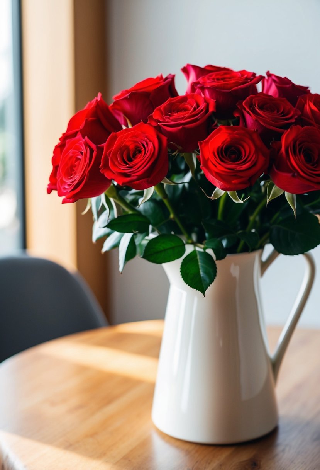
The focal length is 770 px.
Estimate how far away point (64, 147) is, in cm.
82.5
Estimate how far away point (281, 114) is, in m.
0.772
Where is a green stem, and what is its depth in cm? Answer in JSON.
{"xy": [171, 210], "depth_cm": 84.2}
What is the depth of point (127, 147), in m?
0.762
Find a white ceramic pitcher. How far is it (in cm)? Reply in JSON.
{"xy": [221, 354], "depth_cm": 85.4}
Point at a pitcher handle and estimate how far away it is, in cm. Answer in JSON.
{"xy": [294, 309], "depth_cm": 92.0}
